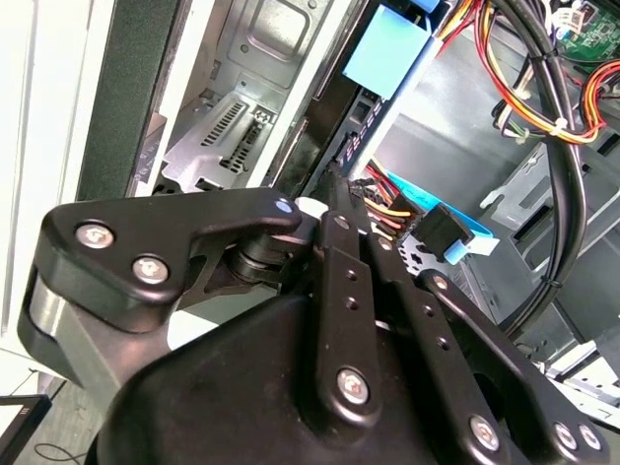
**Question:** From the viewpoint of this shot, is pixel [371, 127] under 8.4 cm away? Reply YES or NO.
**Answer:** NO

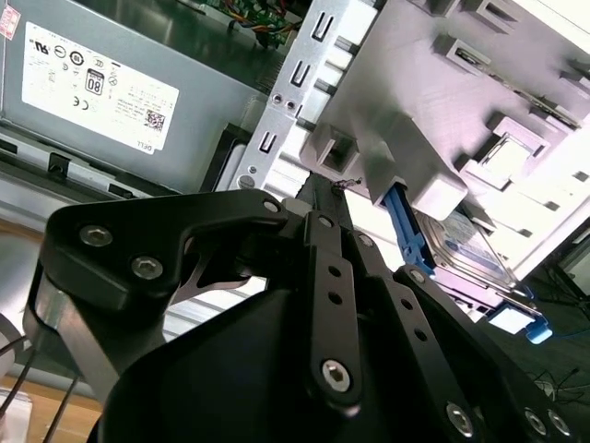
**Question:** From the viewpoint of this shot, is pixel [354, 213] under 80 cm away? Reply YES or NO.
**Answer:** YES

